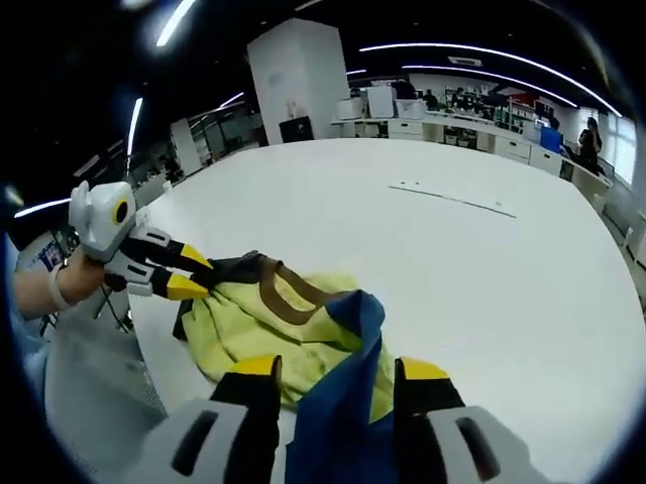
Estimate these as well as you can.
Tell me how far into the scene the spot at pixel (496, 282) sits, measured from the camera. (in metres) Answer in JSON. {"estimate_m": 0.215}
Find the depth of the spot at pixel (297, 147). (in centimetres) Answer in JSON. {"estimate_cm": 100.3}
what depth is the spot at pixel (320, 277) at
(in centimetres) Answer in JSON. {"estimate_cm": 24.8}
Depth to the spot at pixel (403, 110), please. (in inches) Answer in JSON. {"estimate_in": 69.5}
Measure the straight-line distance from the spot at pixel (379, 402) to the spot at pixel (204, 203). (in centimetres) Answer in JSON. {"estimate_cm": 77.3}
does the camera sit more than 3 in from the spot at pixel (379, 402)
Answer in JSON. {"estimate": true}
